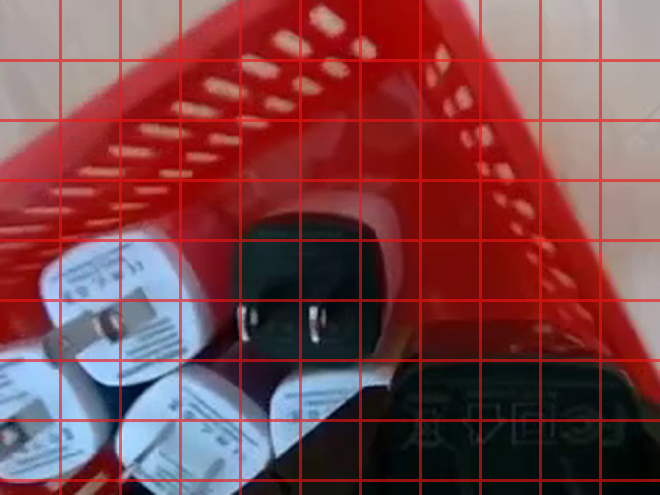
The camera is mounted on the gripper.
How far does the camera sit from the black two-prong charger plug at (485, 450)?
7.9 cm.
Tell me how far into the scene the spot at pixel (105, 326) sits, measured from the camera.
13.8 cm.
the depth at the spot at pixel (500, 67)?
14.8 cm.
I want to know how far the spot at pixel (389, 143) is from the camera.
15.6 cm.
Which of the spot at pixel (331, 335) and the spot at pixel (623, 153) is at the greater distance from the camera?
The spot at pixel (623, 153).
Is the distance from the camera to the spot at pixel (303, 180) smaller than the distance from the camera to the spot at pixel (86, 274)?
No.
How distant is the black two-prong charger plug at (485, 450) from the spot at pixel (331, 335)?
4.7 cm.
